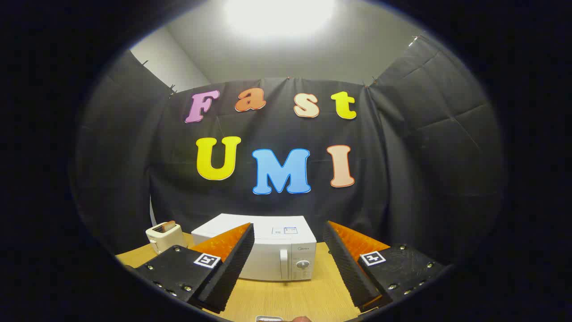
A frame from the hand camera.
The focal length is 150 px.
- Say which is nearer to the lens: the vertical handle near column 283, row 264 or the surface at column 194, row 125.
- The vertical handle near column 283, row 264.
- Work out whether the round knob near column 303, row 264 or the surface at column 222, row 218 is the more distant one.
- The surface at column 222, row 218.
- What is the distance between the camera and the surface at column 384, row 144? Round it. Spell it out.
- Seventy-eight centimetres.
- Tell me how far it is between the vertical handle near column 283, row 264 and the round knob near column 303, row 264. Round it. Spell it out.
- Seven centimetres.
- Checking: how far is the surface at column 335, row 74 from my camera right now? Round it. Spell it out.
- One hundred eighty centimetres.
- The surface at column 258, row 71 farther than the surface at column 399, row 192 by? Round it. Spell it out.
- One hundred twenty-five centimetres.
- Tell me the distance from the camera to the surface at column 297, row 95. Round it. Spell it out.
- Ninety-six centimetres.
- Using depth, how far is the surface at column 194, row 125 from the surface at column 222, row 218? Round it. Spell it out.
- Eighty centimetres.
